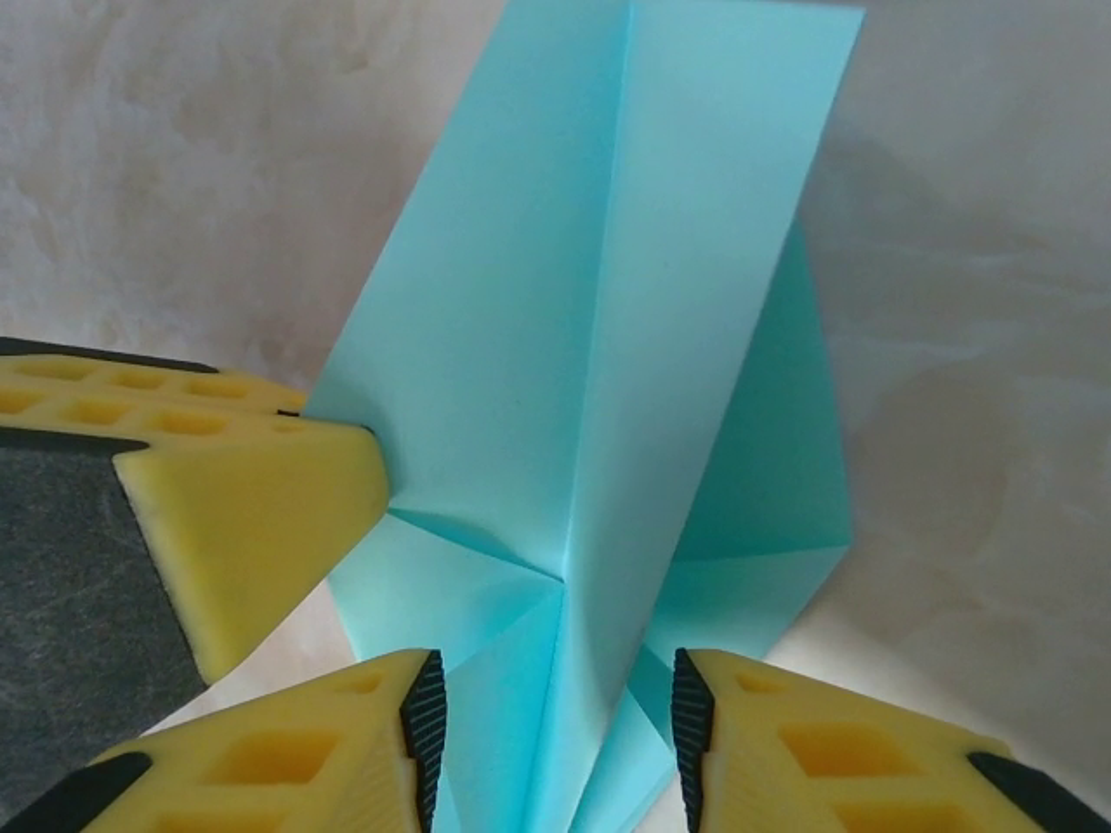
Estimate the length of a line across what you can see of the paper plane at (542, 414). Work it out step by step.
Real span ≈ 8.4 cm
Edge pixels: (308, 408), (837, 422)
Span in the image = √((837 − 308)² + (422 − 408)²) = 529 px
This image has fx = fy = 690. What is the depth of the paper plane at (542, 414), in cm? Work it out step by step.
Distance from the camera = focal length × real span / span in the image = 690 × 8.4 / 529 = 11.0 cm
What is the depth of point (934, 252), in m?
0.094
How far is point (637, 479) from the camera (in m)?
0.096
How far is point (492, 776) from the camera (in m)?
0.127
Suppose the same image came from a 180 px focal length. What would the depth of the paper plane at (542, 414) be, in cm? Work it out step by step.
Distance from the camera = focal length × real span / span in the image = 180 × 8.4 / 529 = 2.9 cm
